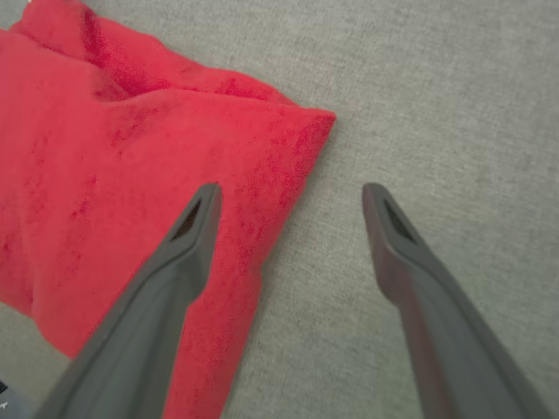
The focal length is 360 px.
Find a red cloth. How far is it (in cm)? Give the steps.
Position in the image: (62, 170)
Edges: (35, 322), (171, 51)
Size in pixels = sqrt((171 - 35)**2 + (322 - 51)**2) = 303 px
Actual size ~ 14.8 cm
Distance = focal length * actual size / size in pixels = 360 * 14.8 / 303 = 17.6 cm
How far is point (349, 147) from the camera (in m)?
0.17
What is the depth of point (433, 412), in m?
0.06
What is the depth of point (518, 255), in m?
0.15
